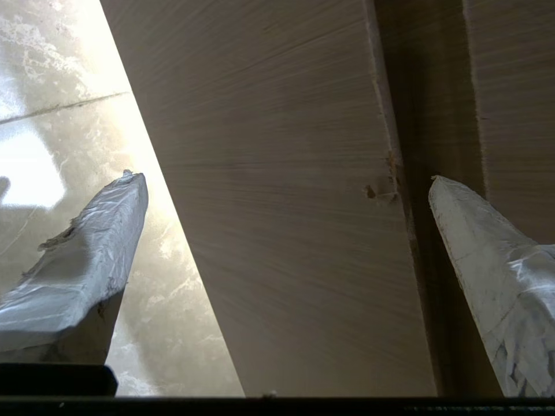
Along the optical axis, the spot at (223, 156) is offset behind the spot at (307, 85) by 0.080 meters.
Along the optical axis, the spot at (173, 165) is offset behind the spot at (307, 196) by 0.138 meters.
Along the optical axis, the spot at (239, 320) is offset behind the spot at (295, 87) by 0.176 meters.
Measured in 3D, the distance from the spot at (239, 320) to the spot at (300, 151) is 0.212 meters.
Along the camera's viewing axis, the spot at (300, 151) is 0.176 meters out.
